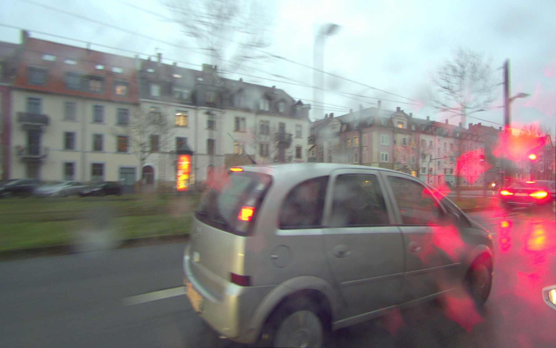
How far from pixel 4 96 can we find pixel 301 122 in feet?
124

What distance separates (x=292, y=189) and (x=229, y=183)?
575mm

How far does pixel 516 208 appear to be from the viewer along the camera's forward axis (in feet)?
42.9

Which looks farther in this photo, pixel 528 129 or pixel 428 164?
pixel 428 164

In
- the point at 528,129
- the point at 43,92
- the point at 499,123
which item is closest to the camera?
the point at 499,123

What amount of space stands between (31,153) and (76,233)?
33222mm

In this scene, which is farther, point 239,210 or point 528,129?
point 528,129

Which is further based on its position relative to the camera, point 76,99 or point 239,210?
point 76,99

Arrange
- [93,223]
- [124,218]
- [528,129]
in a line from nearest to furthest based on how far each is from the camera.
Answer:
1. [93,223]
2. [124,218]
3. [528,129]

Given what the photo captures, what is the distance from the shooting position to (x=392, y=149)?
61.0 m

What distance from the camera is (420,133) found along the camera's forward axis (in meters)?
66.7

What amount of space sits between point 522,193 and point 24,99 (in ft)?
141

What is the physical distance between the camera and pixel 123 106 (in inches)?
1383

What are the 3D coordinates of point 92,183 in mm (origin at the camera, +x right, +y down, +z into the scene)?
(-22164, 822, 33681)

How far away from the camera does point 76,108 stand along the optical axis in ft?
107

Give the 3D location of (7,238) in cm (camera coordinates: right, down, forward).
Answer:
(-569, 126, 596)

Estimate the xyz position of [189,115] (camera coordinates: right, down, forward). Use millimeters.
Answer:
(-12529, -8062, 39317)

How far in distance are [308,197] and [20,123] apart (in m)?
38.8

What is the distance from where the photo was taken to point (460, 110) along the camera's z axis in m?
15.7

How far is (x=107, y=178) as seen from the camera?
34.2 metres

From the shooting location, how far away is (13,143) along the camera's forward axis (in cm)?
2984

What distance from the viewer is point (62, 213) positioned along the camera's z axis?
37.0ft

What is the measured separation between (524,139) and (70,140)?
67.3 metres
